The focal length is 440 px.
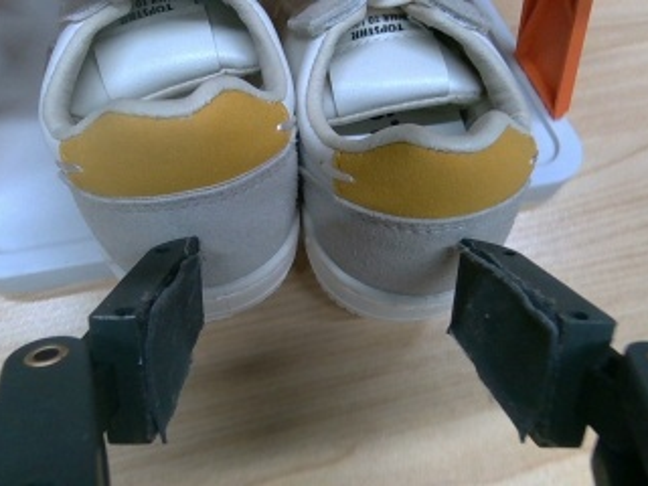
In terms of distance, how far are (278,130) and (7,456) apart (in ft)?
0.215

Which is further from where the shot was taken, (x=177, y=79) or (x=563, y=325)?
(x=177, y=79)

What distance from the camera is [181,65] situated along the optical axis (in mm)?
104

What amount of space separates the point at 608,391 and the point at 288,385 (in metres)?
0.094

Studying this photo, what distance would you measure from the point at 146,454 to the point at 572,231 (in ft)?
0.578

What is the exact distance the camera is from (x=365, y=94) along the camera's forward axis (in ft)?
0.328

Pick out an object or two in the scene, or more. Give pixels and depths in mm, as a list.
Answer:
- shoes [185, 152]: 76 mm

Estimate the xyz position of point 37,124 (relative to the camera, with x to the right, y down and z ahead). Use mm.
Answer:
(-112, -47, 163)

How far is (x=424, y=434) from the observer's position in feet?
0.465

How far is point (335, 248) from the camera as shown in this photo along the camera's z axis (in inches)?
4.02

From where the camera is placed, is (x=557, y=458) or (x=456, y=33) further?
(x=557, y=458)

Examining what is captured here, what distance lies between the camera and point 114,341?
63mm

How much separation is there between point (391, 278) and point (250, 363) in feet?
0.214

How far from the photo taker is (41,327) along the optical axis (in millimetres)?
139

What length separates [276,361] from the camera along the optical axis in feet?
0.476

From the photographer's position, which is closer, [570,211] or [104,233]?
[104,233]

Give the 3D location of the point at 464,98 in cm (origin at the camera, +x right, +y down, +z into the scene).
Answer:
(3.2, -3.3, 10.4)

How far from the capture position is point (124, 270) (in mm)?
100
